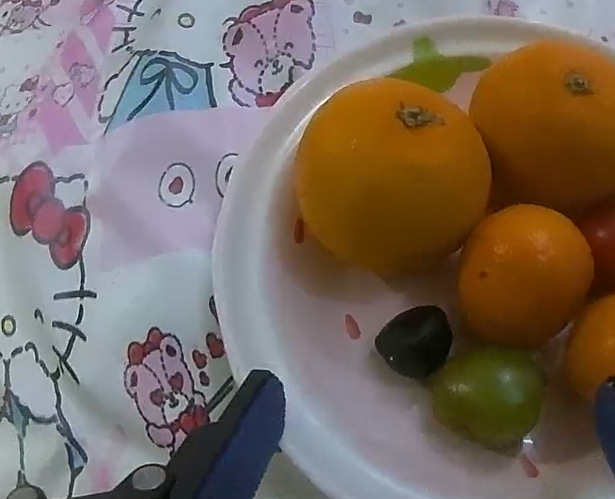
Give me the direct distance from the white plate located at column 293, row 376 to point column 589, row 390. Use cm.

8.3 centimetres

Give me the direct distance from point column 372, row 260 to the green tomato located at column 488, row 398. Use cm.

5.2 centimetres

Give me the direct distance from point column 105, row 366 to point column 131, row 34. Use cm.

15.4 centimetres

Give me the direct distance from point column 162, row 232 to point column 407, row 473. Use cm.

11.4 centimetres

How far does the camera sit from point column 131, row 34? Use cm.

21.3 centimetres

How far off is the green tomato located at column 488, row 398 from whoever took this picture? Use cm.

12.4 centimetres

